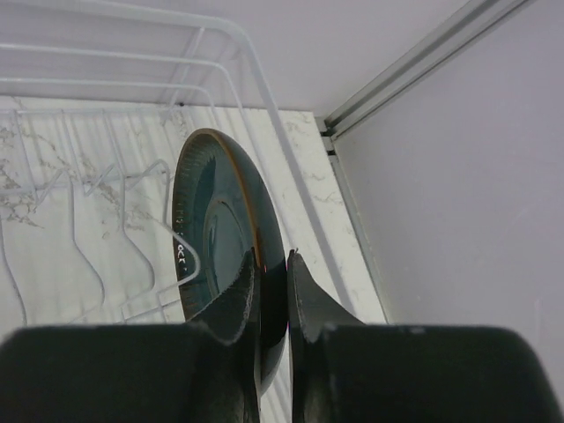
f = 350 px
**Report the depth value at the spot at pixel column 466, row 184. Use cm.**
38 cm

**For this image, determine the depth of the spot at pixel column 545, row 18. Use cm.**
31 cm

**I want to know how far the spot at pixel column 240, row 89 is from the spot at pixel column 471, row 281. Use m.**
0.34 m

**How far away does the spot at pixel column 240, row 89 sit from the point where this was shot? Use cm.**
37 cm

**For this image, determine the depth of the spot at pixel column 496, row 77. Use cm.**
35 cm

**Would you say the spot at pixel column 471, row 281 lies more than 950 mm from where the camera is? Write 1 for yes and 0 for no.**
0

